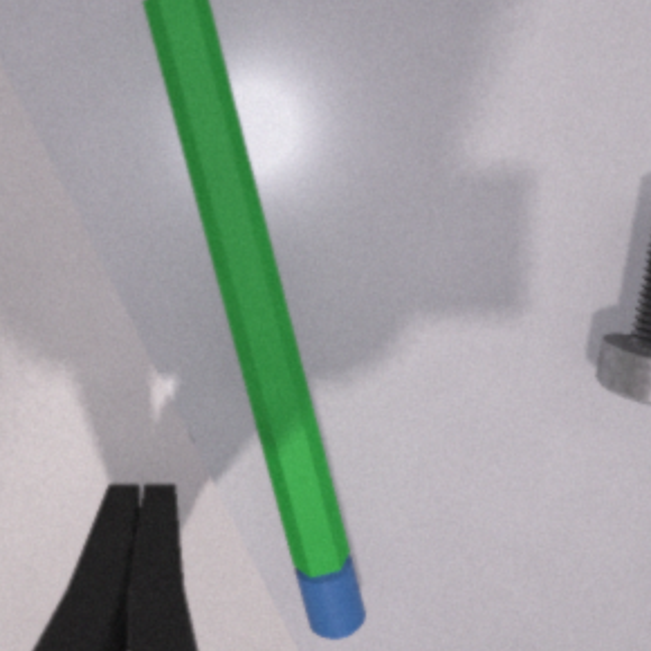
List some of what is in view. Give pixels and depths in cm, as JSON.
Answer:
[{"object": "pencil", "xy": [250, 281], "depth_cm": 11.6}]

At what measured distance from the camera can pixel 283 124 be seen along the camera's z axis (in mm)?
119

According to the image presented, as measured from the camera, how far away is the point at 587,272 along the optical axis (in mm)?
133

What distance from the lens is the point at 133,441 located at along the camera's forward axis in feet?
0.432

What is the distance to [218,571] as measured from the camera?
0.462 ft
